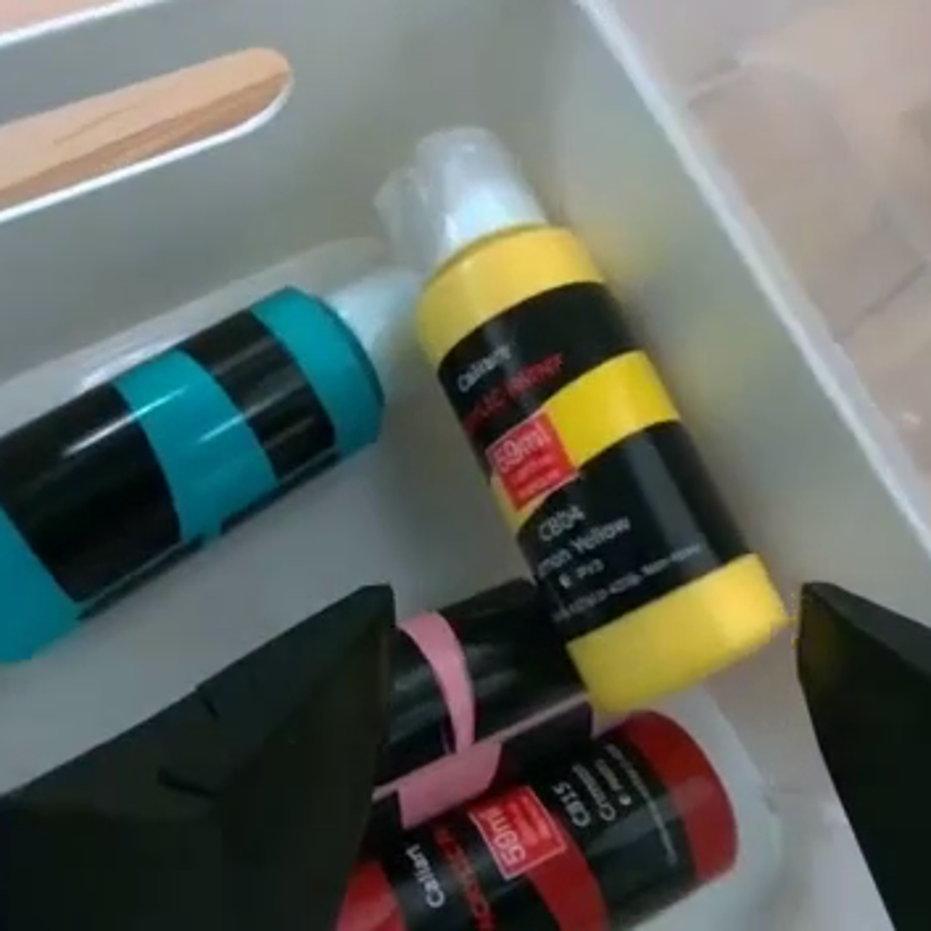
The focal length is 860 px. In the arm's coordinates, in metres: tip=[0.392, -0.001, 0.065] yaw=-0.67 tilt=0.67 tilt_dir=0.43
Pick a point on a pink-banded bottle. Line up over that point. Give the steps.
Pink-banded bottle: pixel (462, 663)
Spot straight below the gripper: (500, 633)
Gap right in the image ≈ -0.007 m
Gap up in the image ≈ -0.006 m
Image right, in the arm's axes = (cos(yaw), sin(yaw)) = (cos(-0.67), sin(-0.67)) = (0.784, -0.621)
Image up, in the arm's axes = (-sin(yaw), cos(yaw)) = (0.621, 0.784)
Move = gap right × image right + gap up × image up = -0.007 × (0.784, -0.621) + (-0.006) × (0.621, 0.784) = (-0.009, 0.000) m
Goal = tip + move = (0.392, -0.001) + (-0.009, 0.000) = (0.383, -0.001) m
Length of the move = √((-0.009)² + 0.000²) = 0.009 m
Lined up already (within 0.02 m)? 0.009 < 0.02, so yes
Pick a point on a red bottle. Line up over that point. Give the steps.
Red bottle: pixel (570, 829)
Spot straight below the gripper: (500, 633)
Gap right in the image ≈ 0.014 m
Gap up in the image ≈ -0.034 m
Image right, in the arm's axes = (cos(yaw), sin(yaw)) = (cos(-0.67), sin(-0.67)) = (0.784, -0.621)
Image up, in the arm's axes = (-sin(yaw), cos(yaw)) = (0.621, 0.784)
Move = gap right × image right + gap up × image up = 0.014 × (0.784, -0.621) + (-0.034) × (0.621, 0.784) = (-0.010, -0.035) m
Goal = tip + move = (0.392, -0.001) + (-0.010, -0.035) = (0.382, -0.036) m
Length of the move = √((-0.010)² + (-0.035)²) = 0.036 m
Lined up already (within 0.02 m)? 0.036 ≥ 0.02, so no
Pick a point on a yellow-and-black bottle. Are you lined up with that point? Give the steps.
Yellow-and-black bottle: pixel (581, 460)
Spot straight below the gripper: (500, 633)
Gap right in the image ≈ 0.004 m
Gap up in the image ≈ 0.025 m
Image right, in the arm's axes = (cos(yaw), sin(yaw)) = (cos(-0.67), sin(-0.67)) = (0.784, -0.621)
Image up, in the arm's axes = (-sin(yaw), cos(yaw)) = (0.621, 0.784)
Move = gap right × image right + gap up × image up = 0.004 × (0.784, -0.621) + 0.025 × (0.621, 0.784) = (0.019, 0.017) m
Goal = tip + move = (0.392, -0.001) + (0.019, 0.017) = (0.411, 0.016) m
Length of the move = √(0.019² + 0.017²) = 0.025 m
Lined up (within 0.02 m)? 0.025 ≥ 0.02, so no
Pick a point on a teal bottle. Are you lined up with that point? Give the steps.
Teal bottle: pixel (138, 473)
Spot straight below the gripper: (500, 633)
Gap right in the image ≈ -0.060 m
Gap up in the image ≈ 0.023 m
Image right, in the arm's axes = (cos(yaw), sin(yaw)) = (cos(-0.67), sin(-0.67)) = (0.784, -0.621)
Image up, in the arm's axes = (-sin(yaw), cos(yaw)) = (0.621, 0.784)
Move = gap right × image right + gap up × image up = -0.060 × (0.784, -0.621) + 0.023 × (0.621, 0.784) = (-0.033, 0.055) m
Goal = tip + move = (0.392, -0.001) + (-0.033, 0.055) = (0.359, 0.054) m
Length of the move = √((-0.033)² + 0.055²) = 0.064 m
Lined up (within 0.02 m)? 0.064 ≥ 0.02, so no
